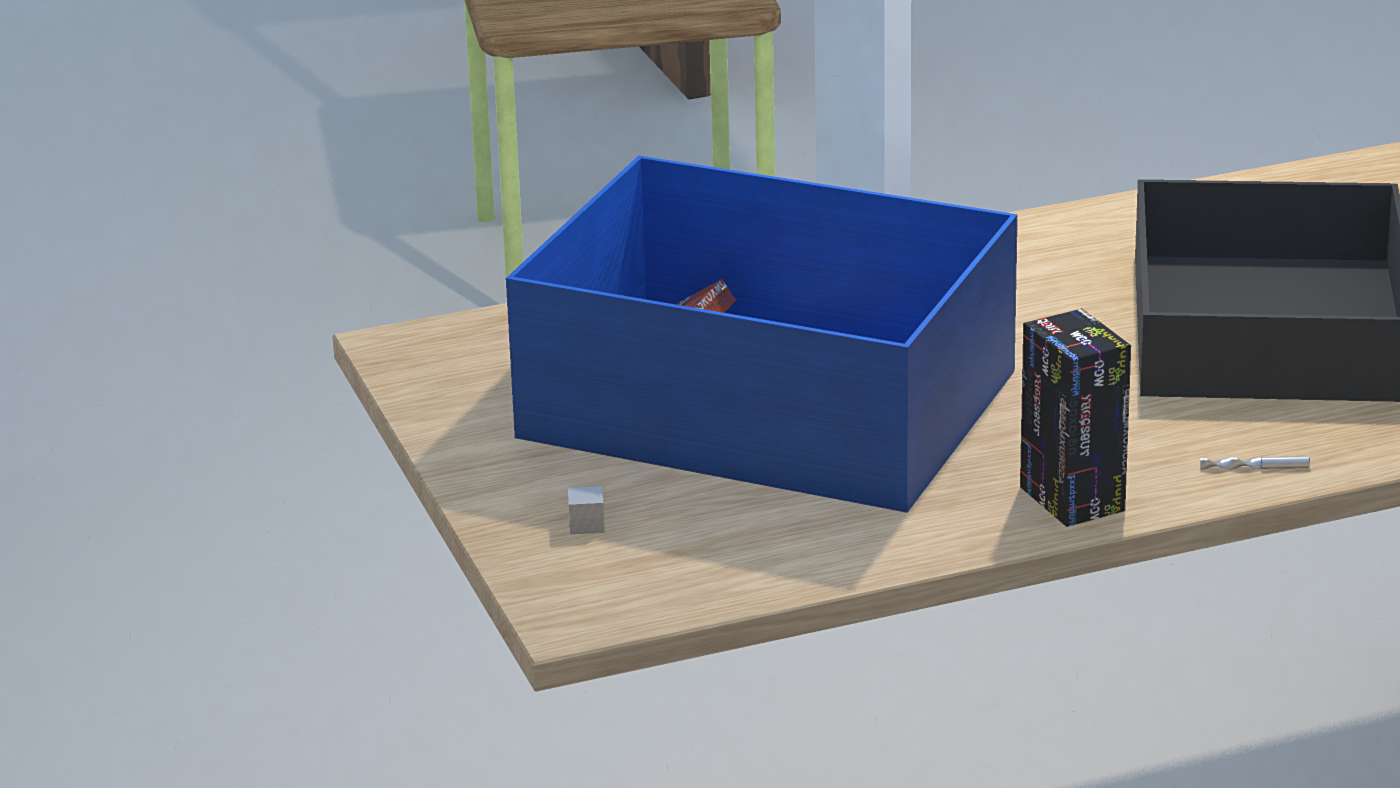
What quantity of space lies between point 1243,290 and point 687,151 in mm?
2276

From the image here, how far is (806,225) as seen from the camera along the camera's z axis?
11.392 feet

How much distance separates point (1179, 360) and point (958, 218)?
25.3cm

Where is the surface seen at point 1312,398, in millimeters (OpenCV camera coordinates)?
(590, 4, 3386)

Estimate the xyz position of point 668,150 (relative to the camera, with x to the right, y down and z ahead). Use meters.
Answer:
(-0.052, -0.400, 5.782)

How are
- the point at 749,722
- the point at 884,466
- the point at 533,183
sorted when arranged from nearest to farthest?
1. the point at 884,466
2. the point at 749,722
3. the point at 533,183

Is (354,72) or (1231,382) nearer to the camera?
(1231,382)

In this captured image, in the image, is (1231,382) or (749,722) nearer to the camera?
(1231,382)

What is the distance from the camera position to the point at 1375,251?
364.4 cm

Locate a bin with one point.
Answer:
[1268, 273]

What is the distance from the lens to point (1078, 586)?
4.524 m

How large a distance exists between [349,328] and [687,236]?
1774 mm

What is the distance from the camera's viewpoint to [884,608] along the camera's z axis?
10.185 ft

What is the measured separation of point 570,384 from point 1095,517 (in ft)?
1.667

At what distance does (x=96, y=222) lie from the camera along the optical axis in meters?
5.588

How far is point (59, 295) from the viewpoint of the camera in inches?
210.90

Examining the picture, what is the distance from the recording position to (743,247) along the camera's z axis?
11.527ft

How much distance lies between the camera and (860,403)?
318.1cm
